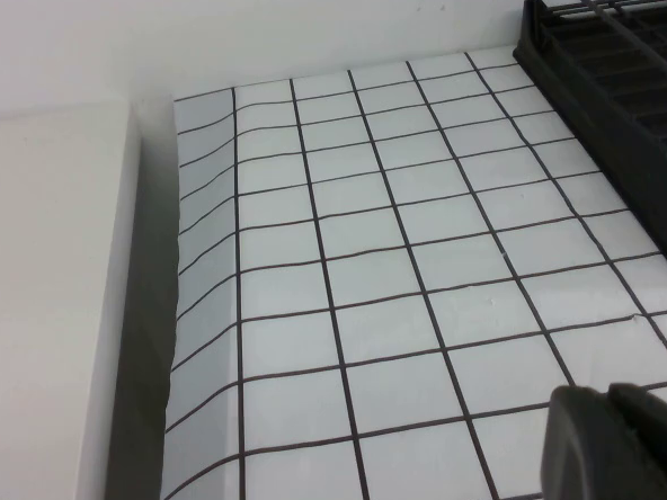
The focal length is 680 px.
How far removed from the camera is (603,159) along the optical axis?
0.391 m

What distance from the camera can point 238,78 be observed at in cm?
50.9

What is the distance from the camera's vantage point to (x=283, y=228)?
1.247 ft

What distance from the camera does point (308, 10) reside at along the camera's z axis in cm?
48.5

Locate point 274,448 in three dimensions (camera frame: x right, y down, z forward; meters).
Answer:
(-0.024, 0.080, 0.274)

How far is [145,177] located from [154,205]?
22 mm

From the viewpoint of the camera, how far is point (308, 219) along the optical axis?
38.4 centimetres

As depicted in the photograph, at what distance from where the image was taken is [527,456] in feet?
0.863

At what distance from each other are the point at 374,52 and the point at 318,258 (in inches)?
8.62

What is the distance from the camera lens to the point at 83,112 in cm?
50.2

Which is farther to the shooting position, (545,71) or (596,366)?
(545,71)

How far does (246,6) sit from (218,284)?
8.74 inches

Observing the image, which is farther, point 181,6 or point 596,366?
point 181,6

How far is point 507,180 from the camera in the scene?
0.396 m

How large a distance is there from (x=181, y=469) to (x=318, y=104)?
0.286 metres

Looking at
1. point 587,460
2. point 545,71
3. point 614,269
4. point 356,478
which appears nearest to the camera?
point 587,460

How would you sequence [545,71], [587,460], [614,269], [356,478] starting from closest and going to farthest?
[587,460] < [356,478] < [614,269] < [545,71]

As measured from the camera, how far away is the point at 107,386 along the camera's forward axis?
12.43 inches

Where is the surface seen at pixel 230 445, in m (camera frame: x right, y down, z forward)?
(-0.042, 0.080, 0.280)

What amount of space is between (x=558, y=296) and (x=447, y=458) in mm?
104

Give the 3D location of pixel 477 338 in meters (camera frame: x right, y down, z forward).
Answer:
(0.065, 0.040, 0.308)

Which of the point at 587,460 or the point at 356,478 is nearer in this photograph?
the point at 587,460

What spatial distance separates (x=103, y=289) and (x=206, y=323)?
6.1 cm
